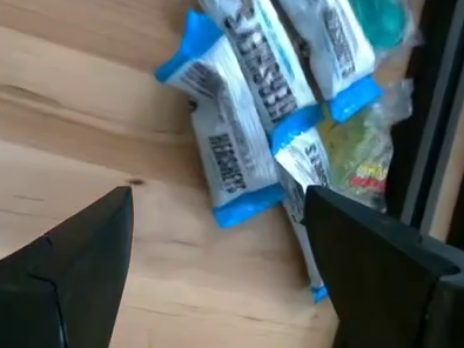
Gripper needs to face the black frame rail at (x=439, y=101). What's the shift across and up/down?
[A] right by 4.3 in, up by 0.3 in
[B] left by 4.3 in, up by 0.3 in
-> A
Advance the TCP 1 in along its approach direction: would it remain short of the black frame rail at (x=439, y=101)?
[A] No
[B] Yes
-> B
